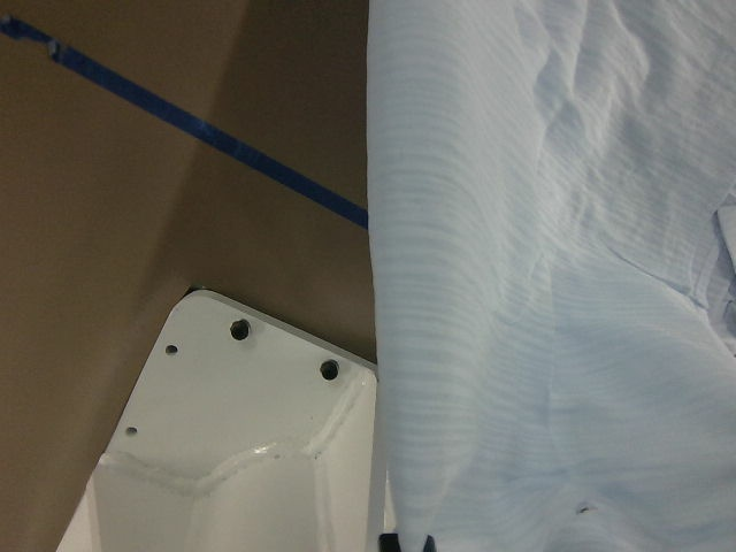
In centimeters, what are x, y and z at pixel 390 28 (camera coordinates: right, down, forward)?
(0.8, -9.3, 19.9)

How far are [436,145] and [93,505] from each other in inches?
12.14

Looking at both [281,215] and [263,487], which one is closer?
[281,215]

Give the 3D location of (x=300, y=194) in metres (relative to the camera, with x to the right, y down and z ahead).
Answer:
(-0.039, -0.048, 0.307)

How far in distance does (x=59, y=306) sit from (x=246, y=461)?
14.7 cm

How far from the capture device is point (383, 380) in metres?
0.172

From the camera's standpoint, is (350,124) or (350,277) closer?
(350,124)

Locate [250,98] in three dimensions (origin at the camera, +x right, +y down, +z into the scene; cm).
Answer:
(-6.4, -9.8, 28.9)

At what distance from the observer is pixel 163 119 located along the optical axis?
11.23 inches

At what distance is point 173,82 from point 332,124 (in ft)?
0.284

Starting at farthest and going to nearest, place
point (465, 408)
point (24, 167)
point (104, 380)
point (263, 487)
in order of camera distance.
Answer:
point (263, 487) > point (104, 380) > point (24, 167) > point (465, 408)

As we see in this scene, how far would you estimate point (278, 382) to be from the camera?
333 mm

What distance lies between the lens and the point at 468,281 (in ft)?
0.615

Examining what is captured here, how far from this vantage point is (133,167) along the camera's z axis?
0.290m

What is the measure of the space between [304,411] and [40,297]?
0.549 feet

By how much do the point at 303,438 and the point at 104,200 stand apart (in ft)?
0.609

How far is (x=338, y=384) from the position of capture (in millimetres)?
339

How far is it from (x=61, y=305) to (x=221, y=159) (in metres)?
0.126

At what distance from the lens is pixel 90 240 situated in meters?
0.299

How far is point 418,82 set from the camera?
198 millimetres

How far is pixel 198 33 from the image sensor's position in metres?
0.276

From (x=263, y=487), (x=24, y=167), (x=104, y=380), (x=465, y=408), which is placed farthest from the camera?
(x=263, y=487)

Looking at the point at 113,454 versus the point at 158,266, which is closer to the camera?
the point at 158,266
